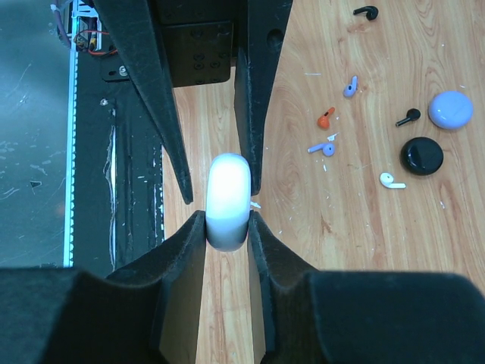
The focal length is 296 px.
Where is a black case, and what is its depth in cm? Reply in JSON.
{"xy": [421, 154], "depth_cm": 35.8}
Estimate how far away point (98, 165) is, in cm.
38.9
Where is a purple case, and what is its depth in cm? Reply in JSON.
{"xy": [449, 108], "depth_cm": 36.7}
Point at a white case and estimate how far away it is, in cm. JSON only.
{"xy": [228, 189], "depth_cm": 12.9}
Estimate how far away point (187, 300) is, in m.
0.090
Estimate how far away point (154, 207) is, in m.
0.379
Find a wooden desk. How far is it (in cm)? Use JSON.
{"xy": [364, 250], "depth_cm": 36.0}
